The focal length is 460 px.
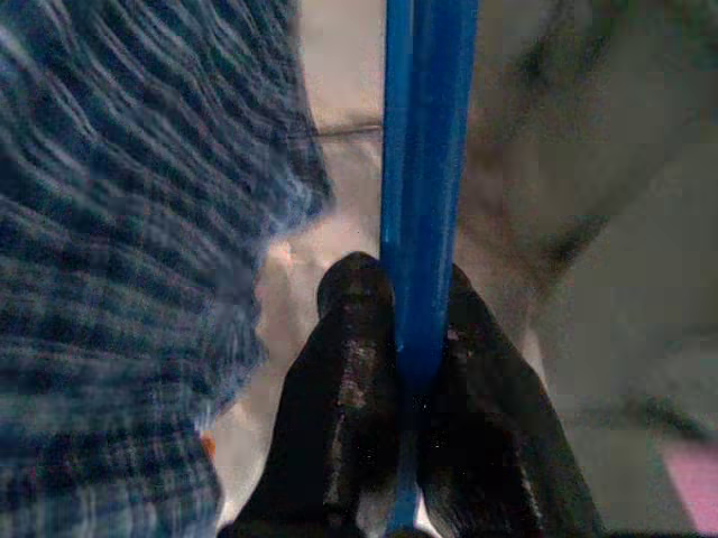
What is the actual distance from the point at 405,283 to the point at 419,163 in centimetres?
1.5

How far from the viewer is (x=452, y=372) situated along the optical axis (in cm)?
6.0

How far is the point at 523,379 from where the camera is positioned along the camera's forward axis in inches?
2.36

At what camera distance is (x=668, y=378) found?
1.187 feet

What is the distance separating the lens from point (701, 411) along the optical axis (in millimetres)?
322

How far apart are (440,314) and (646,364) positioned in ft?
1.365

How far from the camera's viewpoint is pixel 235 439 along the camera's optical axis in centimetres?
69.8

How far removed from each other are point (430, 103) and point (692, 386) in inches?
14.95

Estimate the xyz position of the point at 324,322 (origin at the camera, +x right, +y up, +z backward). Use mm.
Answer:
(-5, -9, -74)

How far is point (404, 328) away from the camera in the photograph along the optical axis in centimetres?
6.2

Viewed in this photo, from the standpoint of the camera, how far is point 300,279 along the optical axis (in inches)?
30.14

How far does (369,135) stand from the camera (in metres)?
0.833

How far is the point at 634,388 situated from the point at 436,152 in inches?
17.58

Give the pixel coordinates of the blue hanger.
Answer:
(425,168)

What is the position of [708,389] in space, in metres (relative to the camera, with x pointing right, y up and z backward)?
(0.245, -0.088, -0.317)
